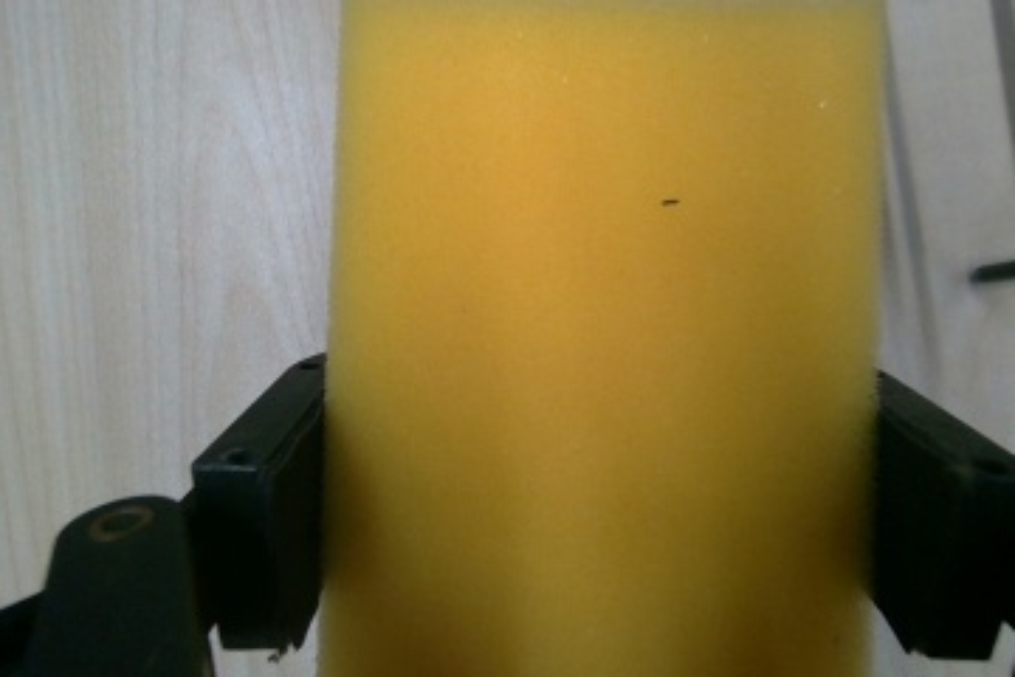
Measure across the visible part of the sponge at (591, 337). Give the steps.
Physical size ≈ 6.1 cm
Opposite edges: (330, 331), (872, 345)
Size in pixels = √((872 − 330)² + (345 − 331)²) = 542 px
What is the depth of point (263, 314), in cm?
14.6
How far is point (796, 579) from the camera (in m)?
0.06
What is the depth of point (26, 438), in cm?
14.5
